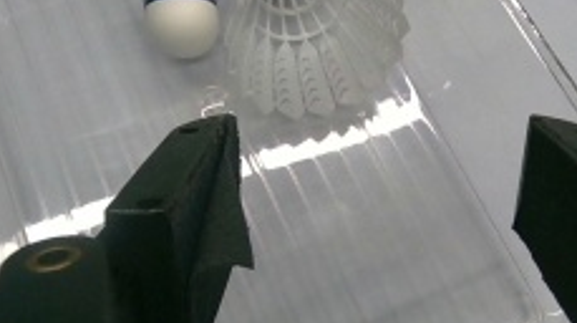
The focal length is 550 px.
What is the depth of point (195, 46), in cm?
19.6
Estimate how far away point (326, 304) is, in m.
0.188
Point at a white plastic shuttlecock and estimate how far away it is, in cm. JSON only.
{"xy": [318, 29], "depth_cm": 21.4}
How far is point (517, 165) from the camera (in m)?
0.218
